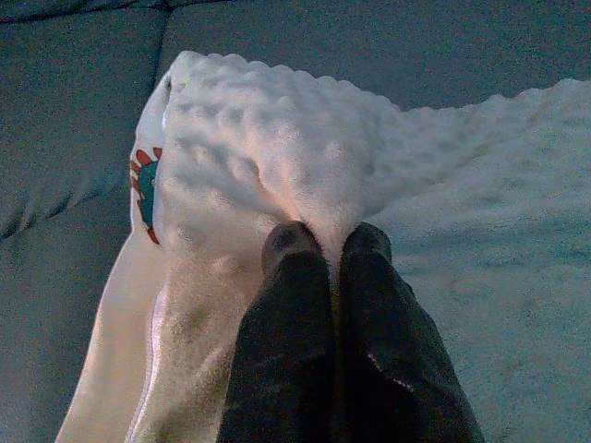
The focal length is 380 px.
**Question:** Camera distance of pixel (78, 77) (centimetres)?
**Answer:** The depth is 33.4 centimetres.

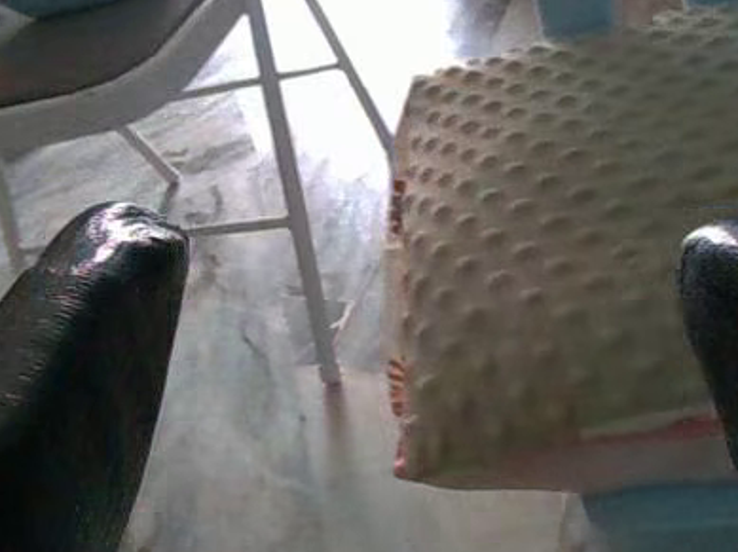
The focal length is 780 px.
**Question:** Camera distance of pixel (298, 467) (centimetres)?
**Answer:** The depth is 82.0 centimetres.

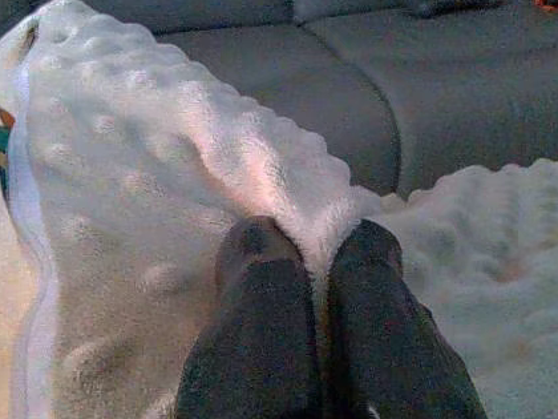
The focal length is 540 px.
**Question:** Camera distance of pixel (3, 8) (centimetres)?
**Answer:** The depth is 103.9 centimetres.

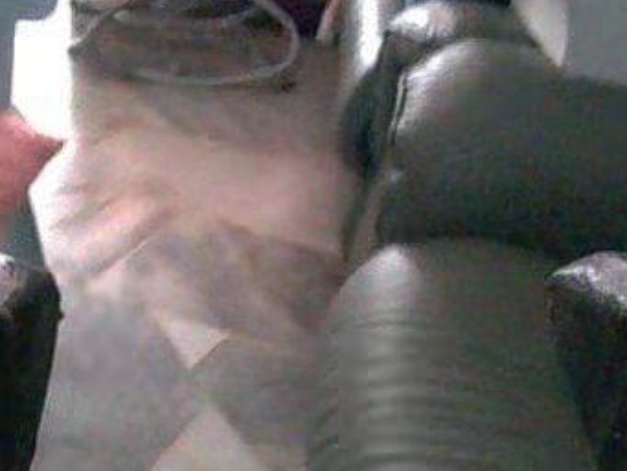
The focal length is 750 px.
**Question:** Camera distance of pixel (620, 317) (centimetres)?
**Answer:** The depth is 8.8 centimetres.

